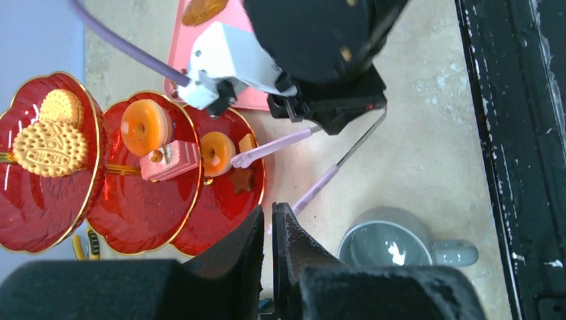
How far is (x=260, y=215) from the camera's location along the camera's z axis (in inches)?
5.23

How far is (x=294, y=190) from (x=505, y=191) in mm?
251

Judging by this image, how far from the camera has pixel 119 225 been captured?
0.35 metres

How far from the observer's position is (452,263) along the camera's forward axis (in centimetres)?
26.5

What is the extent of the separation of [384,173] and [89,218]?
37.2 centimetres

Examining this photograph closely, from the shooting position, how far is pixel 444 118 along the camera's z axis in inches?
13.47

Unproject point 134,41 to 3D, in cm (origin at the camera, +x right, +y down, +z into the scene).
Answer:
(-30.6, -24.4, 56.9)

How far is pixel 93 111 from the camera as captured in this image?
8.80 inches

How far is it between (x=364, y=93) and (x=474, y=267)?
9.75 inches

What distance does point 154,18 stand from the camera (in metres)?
0.55

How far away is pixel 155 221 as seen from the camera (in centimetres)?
35.3

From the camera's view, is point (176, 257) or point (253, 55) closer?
point (253, 55)

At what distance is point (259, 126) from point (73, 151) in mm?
249

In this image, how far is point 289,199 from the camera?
1.356ft

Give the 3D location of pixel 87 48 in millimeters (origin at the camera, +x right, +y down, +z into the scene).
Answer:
(-444, -254, 629)

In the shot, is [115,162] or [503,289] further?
[115,162]

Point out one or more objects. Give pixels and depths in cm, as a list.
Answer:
- round orange biscuit (215, 152): 42.8 cm

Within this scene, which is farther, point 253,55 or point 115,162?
point 115,162
